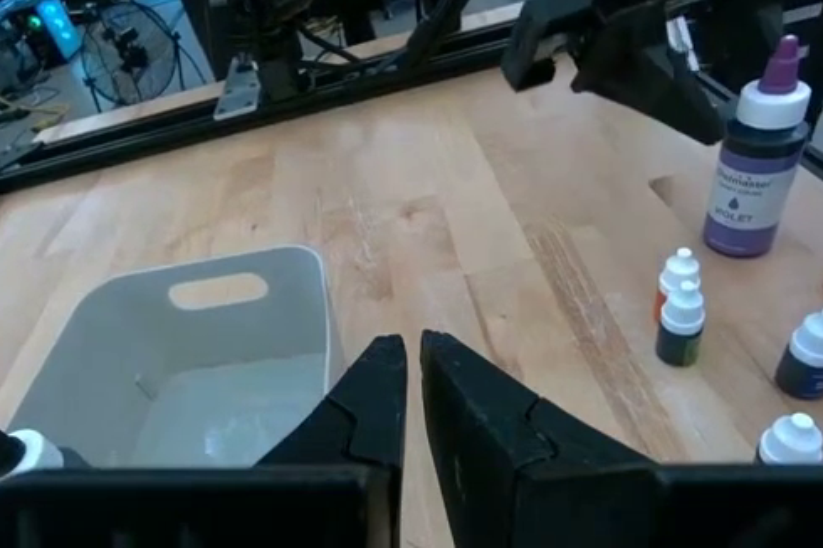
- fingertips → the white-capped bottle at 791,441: 171 millimetres
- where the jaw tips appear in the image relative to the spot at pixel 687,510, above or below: above
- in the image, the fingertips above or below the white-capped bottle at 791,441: above
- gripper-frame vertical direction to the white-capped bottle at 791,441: down
